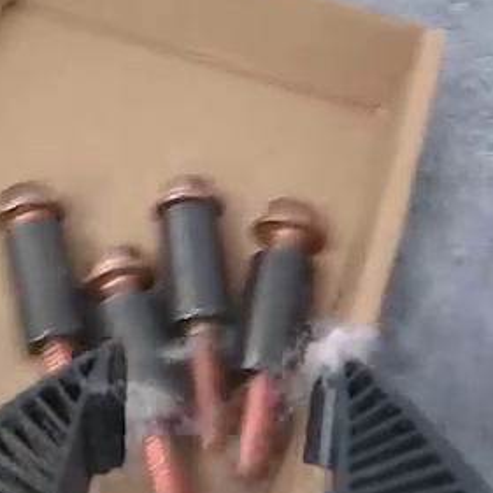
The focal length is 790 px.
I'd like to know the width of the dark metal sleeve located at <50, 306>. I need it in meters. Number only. 0.014
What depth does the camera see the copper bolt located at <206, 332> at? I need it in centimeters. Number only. 19.8
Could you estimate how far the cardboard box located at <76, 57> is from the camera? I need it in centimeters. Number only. 26.0
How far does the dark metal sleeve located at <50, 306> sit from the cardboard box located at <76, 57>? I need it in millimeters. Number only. 97
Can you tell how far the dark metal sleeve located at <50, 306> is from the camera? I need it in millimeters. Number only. 197
